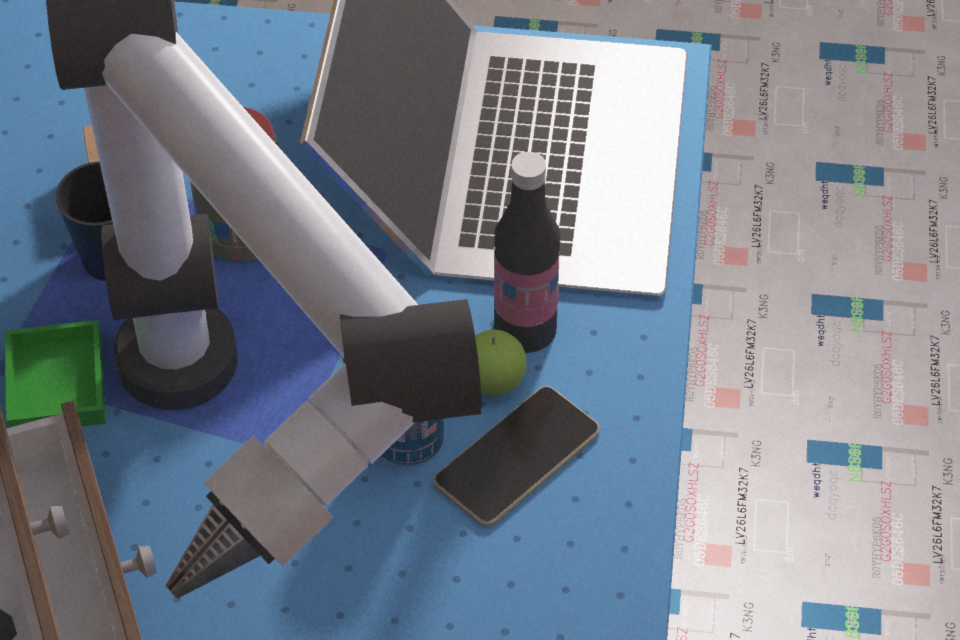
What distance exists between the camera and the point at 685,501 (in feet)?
9.556

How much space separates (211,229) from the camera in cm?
214.4

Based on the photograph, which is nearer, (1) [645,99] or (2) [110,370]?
(2) [110,370]

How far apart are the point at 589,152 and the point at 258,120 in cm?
35.2

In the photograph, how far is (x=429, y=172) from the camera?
86.45 inches

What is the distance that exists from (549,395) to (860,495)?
970 mm

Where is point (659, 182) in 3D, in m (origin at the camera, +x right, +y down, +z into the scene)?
(0.180, -0.138, 2.225)

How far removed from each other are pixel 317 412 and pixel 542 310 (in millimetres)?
511

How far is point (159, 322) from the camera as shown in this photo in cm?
199.8

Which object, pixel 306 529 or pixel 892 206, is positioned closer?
pixel 306 529

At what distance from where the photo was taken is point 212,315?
2.091 m

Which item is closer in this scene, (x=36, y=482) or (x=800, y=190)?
(x=36, y=482)

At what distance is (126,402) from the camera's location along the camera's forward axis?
6.796 ft

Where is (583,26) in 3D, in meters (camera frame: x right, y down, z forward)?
(0.161, -0.457, 3.465)

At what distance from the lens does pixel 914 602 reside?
281.6cm

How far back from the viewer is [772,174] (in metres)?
3.271

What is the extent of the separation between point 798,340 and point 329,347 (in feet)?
3.706
